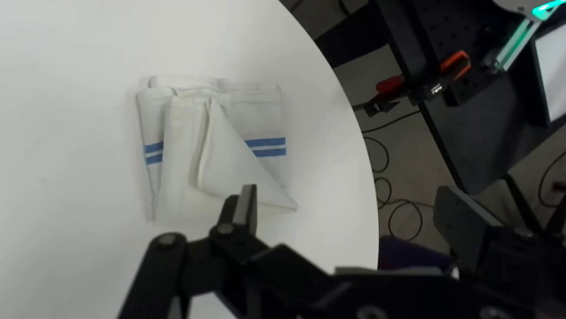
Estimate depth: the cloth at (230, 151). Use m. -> It's about 0.432 m away.
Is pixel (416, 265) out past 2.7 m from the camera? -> no
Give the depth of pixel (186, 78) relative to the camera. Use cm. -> Pixel (186, 78) sits about 41.2 cm away.
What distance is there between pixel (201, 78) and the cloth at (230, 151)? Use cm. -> Somewhere around 10.0 cm.
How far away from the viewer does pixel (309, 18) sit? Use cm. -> It's 123.9 cm away.
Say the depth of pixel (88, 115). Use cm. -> Pixel (88, 115) sits about 38.5 cm away.
